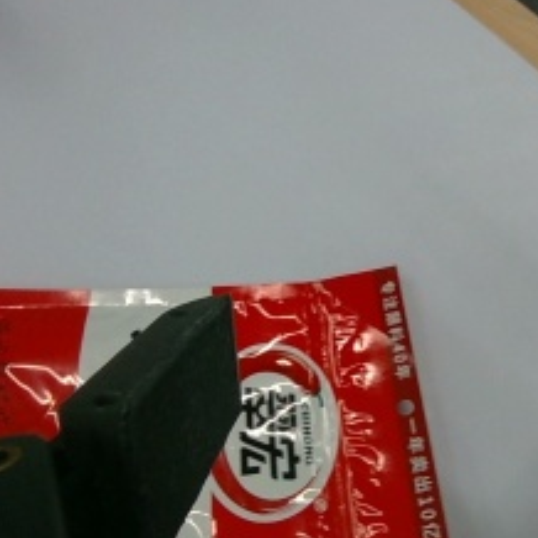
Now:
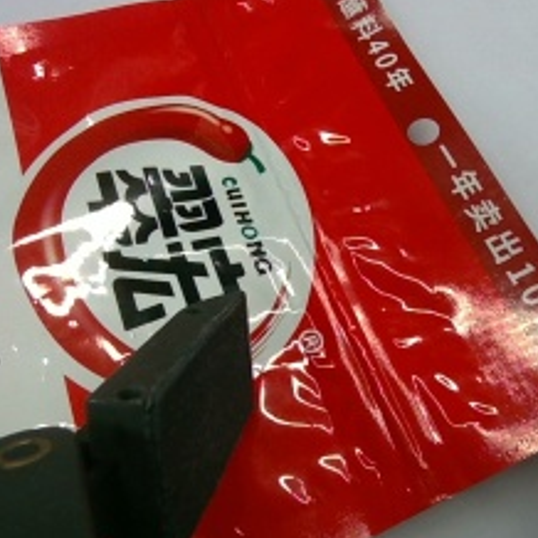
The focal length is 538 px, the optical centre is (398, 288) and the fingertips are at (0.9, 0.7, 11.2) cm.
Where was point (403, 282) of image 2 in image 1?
[372, 486]
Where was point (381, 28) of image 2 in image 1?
[403, 336]
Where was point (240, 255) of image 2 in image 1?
[300, 451]
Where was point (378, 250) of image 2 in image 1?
[365, 465]
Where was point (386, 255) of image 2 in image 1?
[368, 467]
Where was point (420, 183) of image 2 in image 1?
[395, 437]
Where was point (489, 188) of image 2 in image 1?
[426, 450]
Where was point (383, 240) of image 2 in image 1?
[369, 461]
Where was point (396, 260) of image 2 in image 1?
[372, 471]
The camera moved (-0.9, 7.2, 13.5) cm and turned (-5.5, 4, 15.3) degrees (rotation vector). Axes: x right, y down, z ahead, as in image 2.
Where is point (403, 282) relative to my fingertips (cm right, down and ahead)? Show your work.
Same point in image 1: (372, 486)
Lens distortion: small
Without the rotation = (372, 486) rotated by (5.5, -4, -15.3) degrees = (381, 435)
Disparity in y = 435 - 282 = 153 px
Pixels from centre = 435 - 288 = 147 px
Depth = (focal length * move down - pixels from centre * move ahead) / disparity = (538 * 7.2 - 147 * 13.5) / 153 = (3873.6 - 1984.5) / 153 = 1889.1 / 153 = 12.3 cm
Right of the camera = (x - centre x) * depth / focal length = (403 - 398) * 12.3 / 538 = 0.1 cm
Down from the camera = (y - centre y) * depth / focal length = (282 - 288) * 12.3 / 538 = -0.1 cm
From the fingertips = (right, down, depth) - fingertips = (0.1, -0.1, 12.3) - (0.9, 0.7, 11.2) = (-0.8, -0.8, 1.1) cm
Would closing now pinch that exact spot? maybe
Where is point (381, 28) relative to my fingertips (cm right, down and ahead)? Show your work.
Same point in image 1: (403, 336)
Lens distortion: small
Without the rotation = (403, 336) rotated by (5.5, -4, -15.3) degrees = (371, 287)
Disparity in y = 287 - 28 = 259 px
Pixels from centre = 287 - 288 = -1 px
Depth = (focal length * move down - pixels from centre * move ahead) / disparity = (538 * 7.2 - (-1) * 13.5) / 259 = (3873.6 - (-13.5)) / 259 = 3887.1 / 259 = 15.0 cm
Right of the camera = (x - centre x) * depth / focal length = (381 - 398) * 15.0 / 538 = -0.5 cm
Down from the camera = (y - centre y) * depth / focal length = (28 - 288) * 15.0 / 538 = -7.2 cm
From the fingertips = (right, down, depth) - fingertips = (-0.5, -7.2, 15.0) - (0.9, 0.7, 11.2) = (-1.4, -7.9, 3.8) cm
Would closing now pinch that exact spot? no
